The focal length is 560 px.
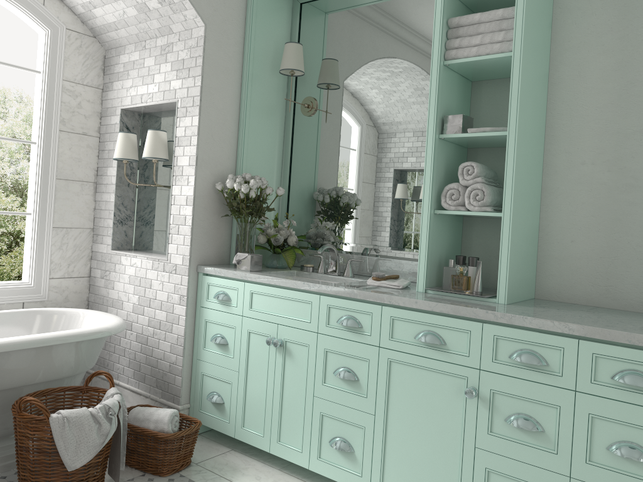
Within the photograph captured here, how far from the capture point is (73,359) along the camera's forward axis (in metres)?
3.29

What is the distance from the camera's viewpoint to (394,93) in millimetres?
3696

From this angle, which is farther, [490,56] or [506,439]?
[490,56]

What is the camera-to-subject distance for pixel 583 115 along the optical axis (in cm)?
297

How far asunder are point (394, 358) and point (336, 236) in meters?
1.30

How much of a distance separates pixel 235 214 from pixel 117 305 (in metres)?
1.29

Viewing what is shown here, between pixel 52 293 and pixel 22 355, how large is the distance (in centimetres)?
125

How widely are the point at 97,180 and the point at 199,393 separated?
1911mm

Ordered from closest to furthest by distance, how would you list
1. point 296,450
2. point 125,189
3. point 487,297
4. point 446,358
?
point 446,358 → point 487,297 → point 296,450 → point 125,189

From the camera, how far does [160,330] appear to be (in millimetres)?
3852

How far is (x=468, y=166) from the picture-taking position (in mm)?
2950

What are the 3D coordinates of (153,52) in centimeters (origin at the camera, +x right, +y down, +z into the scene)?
(-122, -120, 404)

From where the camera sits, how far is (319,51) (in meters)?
4.11

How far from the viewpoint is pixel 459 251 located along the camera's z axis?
335 centimetres

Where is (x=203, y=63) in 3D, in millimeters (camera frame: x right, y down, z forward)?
(-787, -1024, 3701)

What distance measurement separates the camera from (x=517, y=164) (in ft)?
9.08

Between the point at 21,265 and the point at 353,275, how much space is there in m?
7.32

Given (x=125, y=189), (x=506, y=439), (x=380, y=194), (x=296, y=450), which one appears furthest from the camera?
(x=125, y=189)

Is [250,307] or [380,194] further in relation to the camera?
[380,194]

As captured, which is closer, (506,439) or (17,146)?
(506,439)

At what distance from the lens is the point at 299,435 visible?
10.3ft

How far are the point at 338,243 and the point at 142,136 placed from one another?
1.80m

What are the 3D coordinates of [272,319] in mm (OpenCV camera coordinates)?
(-293, 608, 3311)
